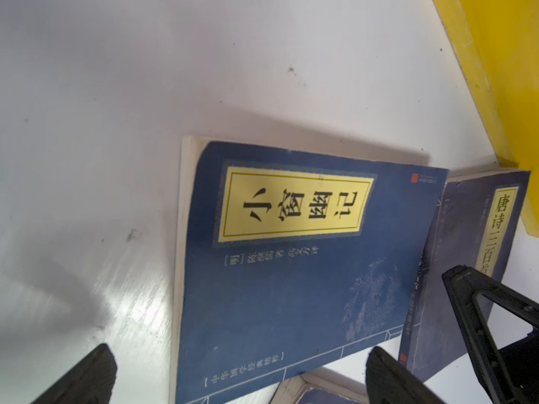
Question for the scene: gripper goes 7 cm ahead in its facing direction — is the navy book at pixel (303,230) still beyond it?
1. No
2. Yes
1
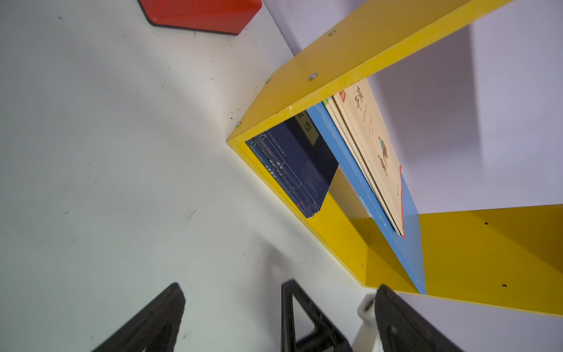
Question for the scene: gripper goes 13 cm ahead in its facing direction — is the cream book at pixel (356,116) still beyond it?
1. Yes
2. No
1
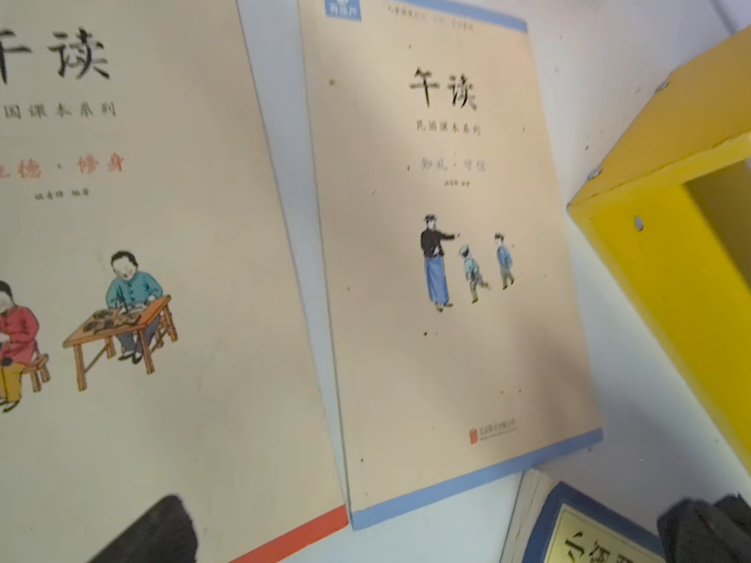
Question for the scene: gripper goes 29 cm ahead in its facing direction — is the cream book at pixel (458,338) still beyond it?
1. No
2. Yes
1
